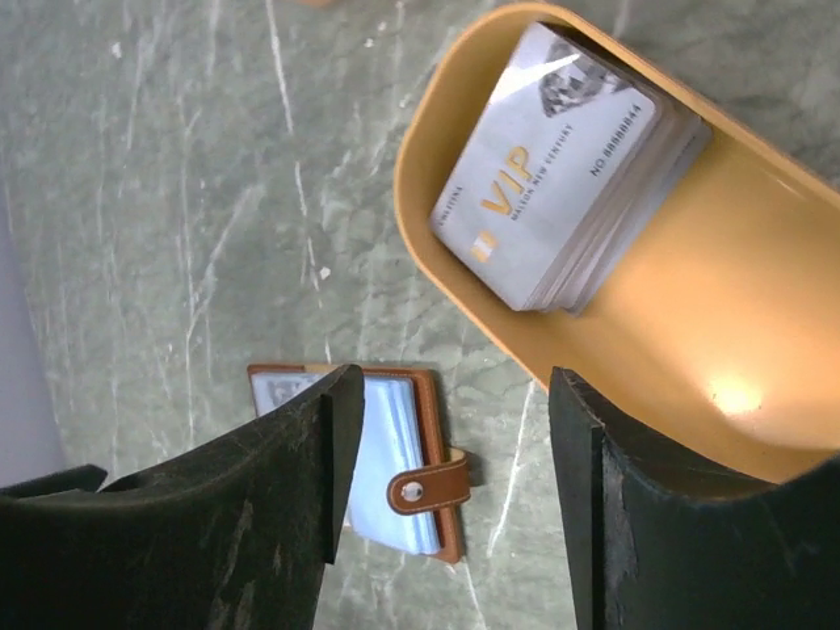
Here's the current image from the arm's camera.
**Question:** I'd like the distance from the camera to the card holder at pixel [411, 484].
Options: 26.4 cm | 13.1 cm
**Answer:** 26.4 cm

**Question:** How far is the oval tray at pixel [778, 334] from the end effector fingertips?
Options: 11.2 cm | 7.8 cm
**Answer:** 11.2 cm

**Question:** For alignment with the card holder, what lateral step should the arm take?
Options: 2.5 cm left | 2.5 cm right
**Answer:** 2.5 cm left

